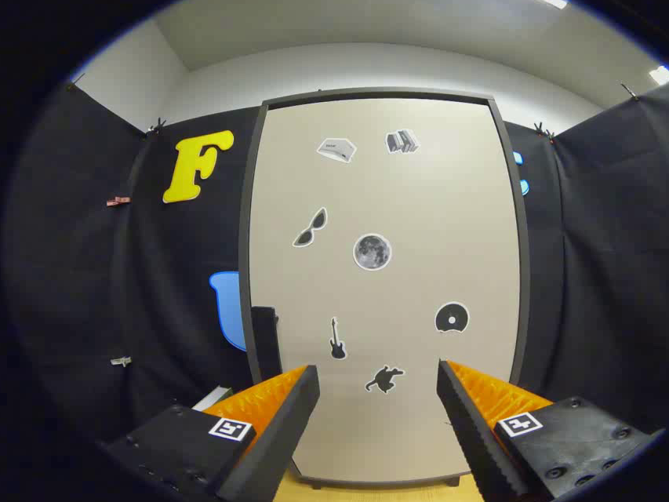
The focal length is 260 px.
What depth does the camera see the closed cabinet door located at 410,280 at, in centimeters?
28.7 cm
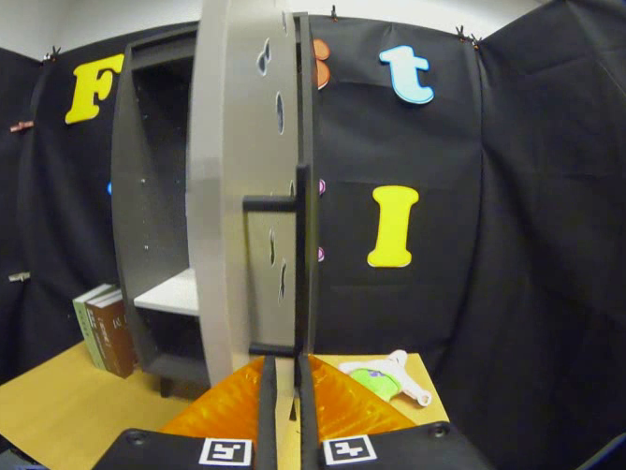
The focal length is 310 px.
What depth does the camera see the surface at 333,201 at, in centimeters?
74.2 cm
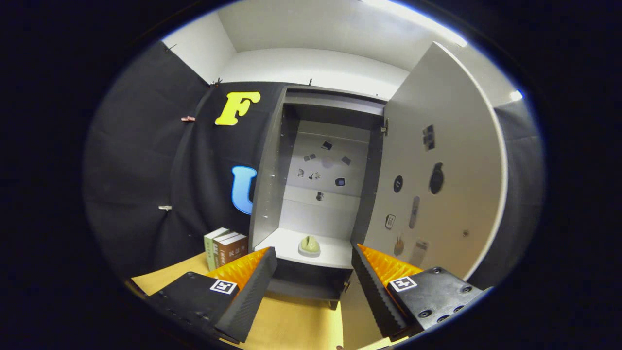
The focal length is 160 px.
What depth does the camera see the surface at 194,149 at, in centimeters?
84.9 cm
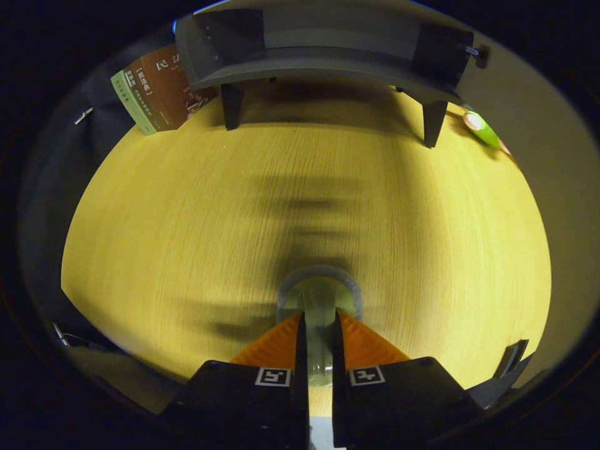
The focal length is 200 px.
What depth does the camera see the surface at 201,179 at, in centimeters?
21.6 cm
